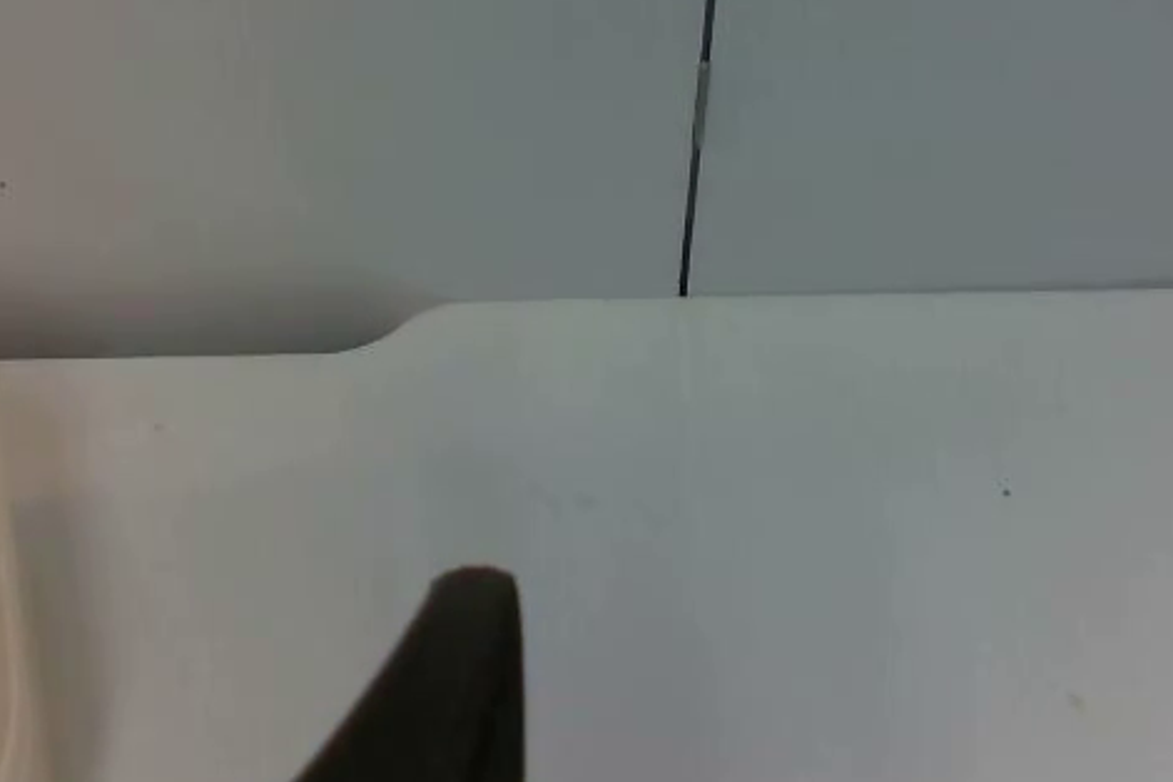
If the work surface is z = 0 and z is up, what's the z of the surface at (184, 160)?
9.3 cm.
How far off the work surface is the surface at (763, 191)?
6.9 cm.
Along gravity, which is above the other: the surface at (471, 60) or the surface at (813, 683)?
The surface at (471, 60).
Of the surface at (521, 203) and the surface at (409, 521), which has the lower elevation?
The surface at (409, 521).
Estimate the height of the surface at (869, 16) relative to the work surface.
16.5 cm.
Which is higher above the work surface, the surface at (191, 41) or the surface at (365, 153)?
The surface at (191, 41).
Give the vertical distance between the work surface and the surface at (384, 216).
5.7 cm.
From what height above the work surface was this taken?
53.2 cm.
